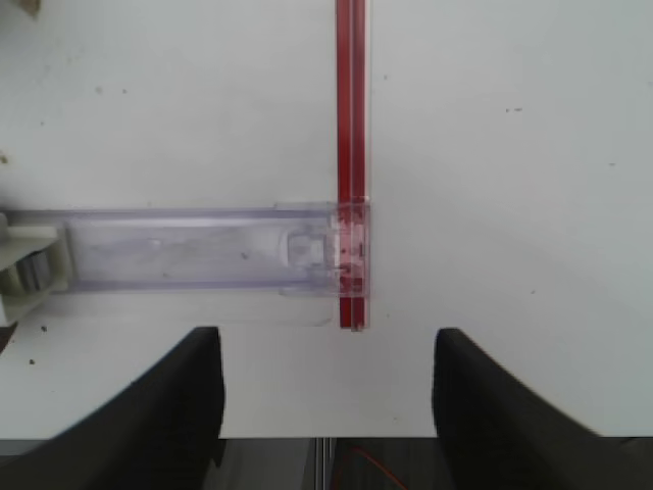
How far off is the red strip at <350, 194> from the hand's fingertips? 0.084m
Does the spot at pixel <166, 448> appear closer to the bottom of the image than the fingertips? yes
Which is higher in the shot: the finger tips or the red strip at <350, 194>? the red strip at <350, 194>
